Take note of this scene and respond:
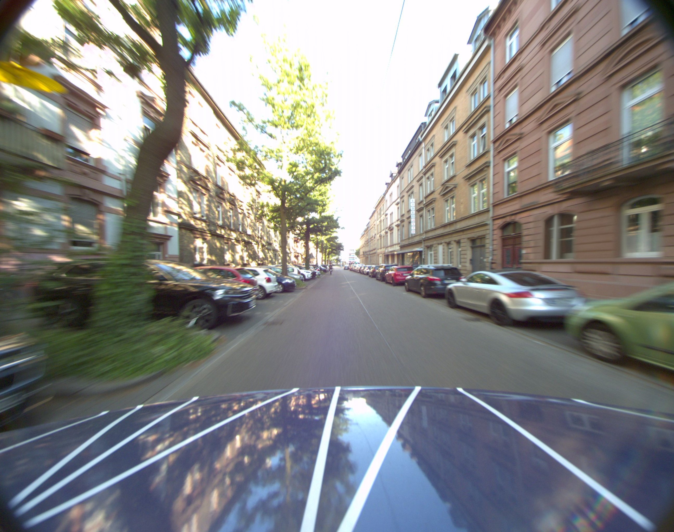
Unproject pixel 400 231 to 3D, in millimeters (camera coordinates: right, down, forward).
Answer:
(9274, -5449, 35083)

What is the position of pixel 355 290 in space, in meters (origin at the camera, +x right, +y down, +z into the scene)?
(1.06, 1.38, 15.12)

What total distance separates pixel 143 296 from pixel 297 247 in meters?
58.0

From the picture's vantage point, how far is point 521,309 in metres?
5.25

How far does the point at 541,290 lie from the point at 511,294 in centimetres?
61

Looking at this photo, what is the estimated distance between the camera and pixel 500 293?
5.87m

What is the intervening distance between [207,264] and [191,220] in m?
3.81

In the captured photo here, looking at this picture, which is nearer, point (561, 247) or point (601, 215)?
point (601, 215)

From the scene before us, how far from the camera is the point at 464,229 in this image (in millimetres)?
16733

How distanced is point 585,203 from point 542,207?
5.96 feet

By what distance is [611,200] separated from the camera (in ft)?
26.4

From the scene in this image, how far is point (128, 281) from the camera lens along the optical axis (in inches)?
150

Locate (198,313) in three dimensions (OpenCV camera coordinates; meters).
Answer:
(-3.32, 1.05, 5.60)

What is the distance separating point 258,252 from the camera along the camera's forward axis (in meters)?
31.2

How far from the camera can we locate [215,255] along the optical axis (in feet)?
66.0

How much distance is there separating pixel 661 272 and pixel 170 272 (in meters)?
13.6

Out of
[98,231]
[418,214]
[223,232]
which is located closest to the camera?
[98,231]

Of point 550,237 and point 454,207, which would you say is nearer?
point 550,237

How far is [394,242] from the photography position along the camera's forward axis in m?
39.1

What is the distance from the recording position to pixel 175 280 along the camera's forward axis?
574 centimetres

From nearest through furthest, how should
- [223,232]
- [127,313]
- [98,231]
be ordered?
[127,313]
[98,231]
[223,232]

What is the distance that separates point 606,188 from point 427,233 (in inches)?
684

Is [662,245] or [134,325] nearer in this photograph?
[134,325]
